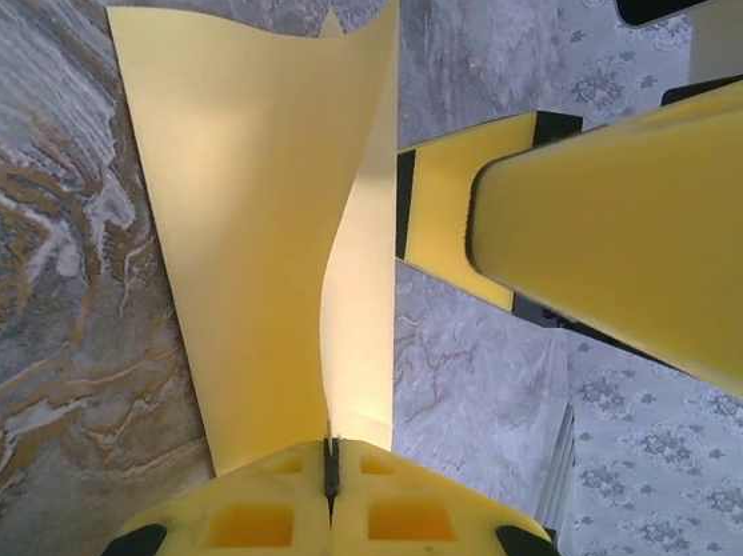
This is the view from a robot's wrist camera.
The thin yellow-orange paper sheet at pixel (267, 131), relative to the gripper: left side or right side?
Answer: left
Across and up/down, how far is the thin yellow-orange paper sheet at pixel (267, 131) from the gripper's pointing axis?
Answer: left: 1.2 cm / up: 5.3 cm
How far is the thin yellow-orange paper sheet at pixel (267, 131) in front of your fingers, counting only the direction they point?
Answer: around 3.3 cm
